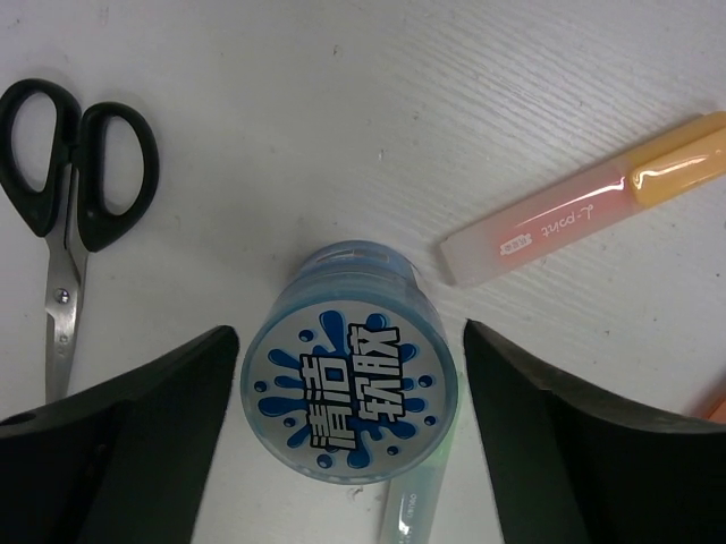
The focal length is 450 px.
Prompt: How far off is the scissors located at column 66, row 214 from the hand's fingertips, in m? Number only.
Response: 0.129

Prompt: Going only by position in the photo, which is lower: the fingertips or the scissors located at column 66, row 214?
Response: the fingertips

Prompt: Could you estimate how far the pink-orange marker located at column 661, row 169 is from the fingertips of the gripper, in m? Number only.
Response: 0.129

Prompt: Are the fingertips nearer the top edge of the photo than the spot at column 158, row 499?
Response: yes

